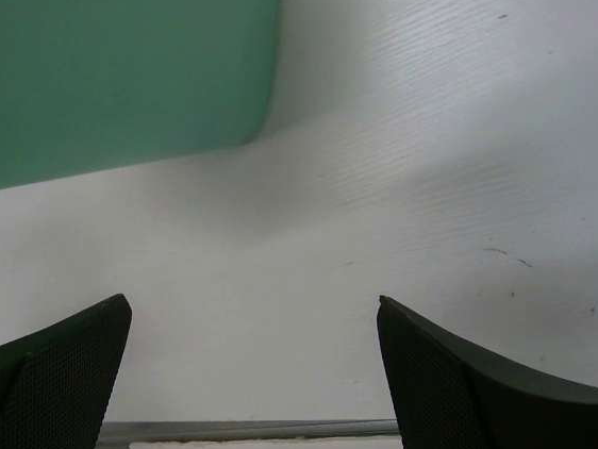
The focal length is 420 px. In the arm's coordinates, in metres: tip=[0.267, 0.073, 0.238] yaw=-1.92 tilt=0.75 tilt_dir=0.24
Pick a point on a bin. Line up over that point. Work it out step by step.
Bin: at (77, 84)
Where the gripper would land: (391, 209)
Error right in the image ≈ -0.089 m
Error up in the image ≈ 0.078 m
Image right, in the arm's axes = (cos(yaw), sin(yaw)) = (cos(-1.92), sin(-1.92)) = (-0.342, -0.940)
Image up, in the arm's axes = (-sin(yaw), cos(yaw)) = (0.940, -0.342)
Move = error right × image right + error up × image up = -0.089 × (-0.342, -0.940) + 0.078 × (0.940, -0.342) = (0.104, 0.057) m
Target = tip + move = (0.267, 0.073) + (0.104, 0.057) = (0.371, 0.130) m
Length of the move = √(0.104² + 0.057²) = 0.119 m
Lined up already (within 0.02 m)? 0.119 ≥ 0.02, so no
